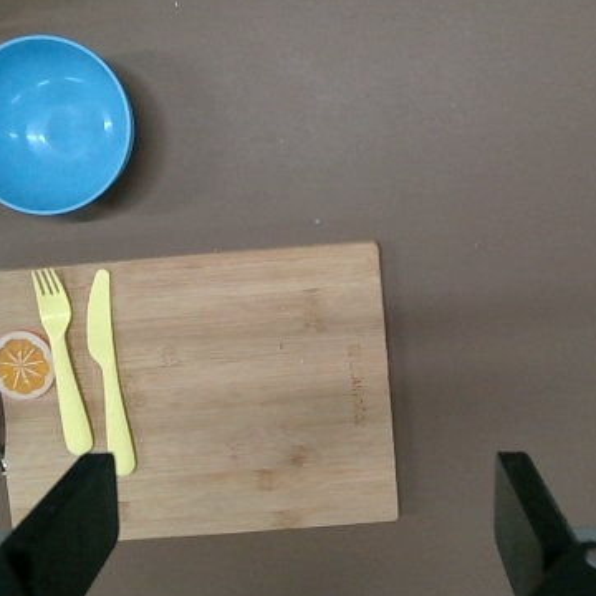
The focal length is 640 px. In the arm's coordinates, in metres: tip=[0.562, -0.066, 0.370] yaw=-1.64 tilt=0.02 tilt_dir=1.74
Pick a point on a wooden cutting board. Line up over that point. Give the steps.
Wooden cutting board: pixel (252, 353)
Spot straight below the gripper: (344, 258)
Error right in the picture ≈ -0.078 m
Error up in the picture ≈ -0.078 m
Picture right, in the arm's axes = (cos(yaw), sin(yaw)) = (cos(-1.64), sin(-1.64)) = (-0.069, -0.998)
Picture up, in the arm's axes = (-sin(yaw), cos(yaw)) = (0.998, -0.069)
Move = error right × picture right + error up × picture up = -0.078 × (-0.069, -0.998) + (-0.078) × (0.998, -0.069) = (-0.072, 0.083) m
Goal = tip + move = (0.562, -0.066) + (-0.072, 0.083) = (0.490, 0.017) m
Distance to move = √((-0.072)² + 0.083²) = 0.110 m
Lined up already (within 0.02 m)? 0.110 ≥ 0.02, so no
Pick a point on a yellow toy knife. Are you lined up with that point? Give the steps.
Yellow toy knife: pixel (101, 333)
Spot straight below the gripper: (344, 258)
Error right in the picture ≈ -0.201 m
Error up in the picture ≈ -0.059 m
Picture right, in the arm's axes = (cos(yaw), sin(yaw)) = (cos(-1.64), sin(-1.64)) = (-0.069, -0.998)
Picture up, in the arm's axes = (-sin(yaw), cos(yaw)) = (0.998, -0.069)
Move = error right × picture right + error up × picture up = -0.201 × (-0.069, -0.998) + (-0.059) × (0.998, -0.069) = (-0.045, 0.205) m
Goal = tip + move = (0.562, -0.066) + (-0.045, 0.205) = (0.517, 0.139) m
Distance to move = √((-0.045)² + 0.205²) = 0.210 m
Lined up (within 0.02 m)? 0.210 ≥ 0.02, so no
